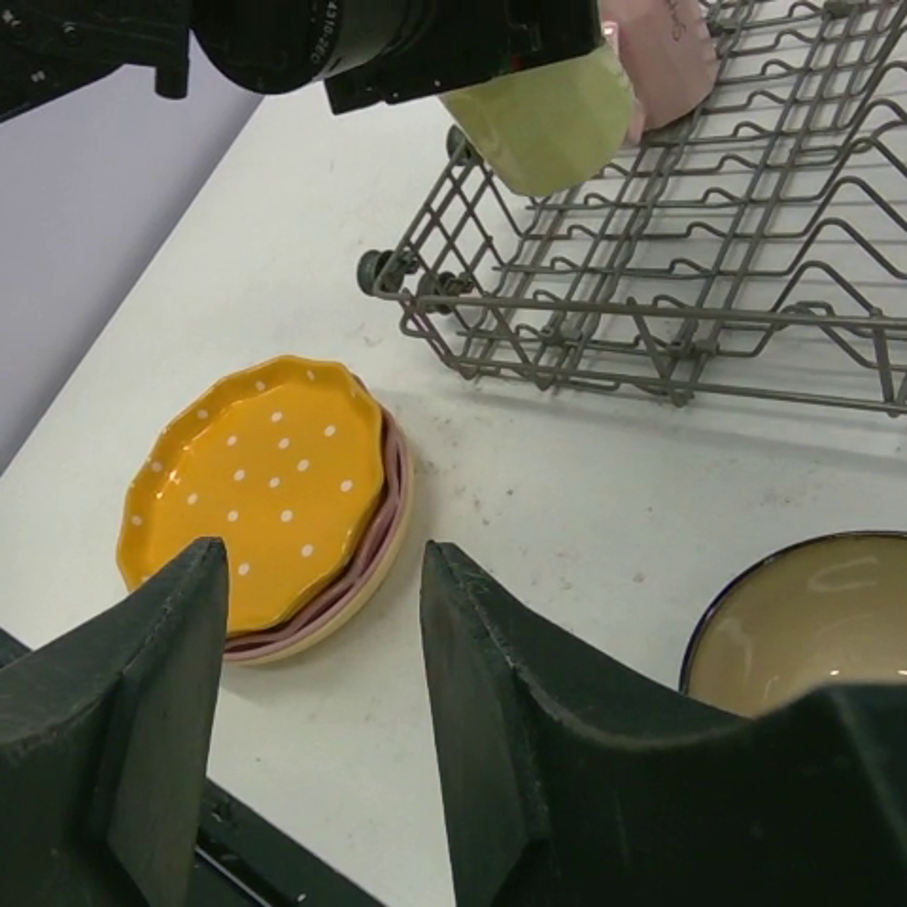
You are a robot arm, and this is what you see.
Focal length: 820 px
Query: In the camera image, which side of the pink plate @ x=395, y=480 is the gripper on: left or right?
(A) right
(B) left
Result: B
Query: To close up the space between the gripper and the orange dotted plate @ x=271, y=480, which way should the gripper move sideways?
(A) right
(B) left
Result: B
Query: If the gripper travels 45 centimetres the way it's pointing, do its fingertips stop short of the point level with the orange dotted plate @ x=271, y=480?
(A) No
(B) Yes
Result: A
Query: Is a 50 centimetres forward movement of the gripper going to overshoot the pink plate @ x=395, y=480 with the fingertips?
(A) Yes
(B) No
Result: A
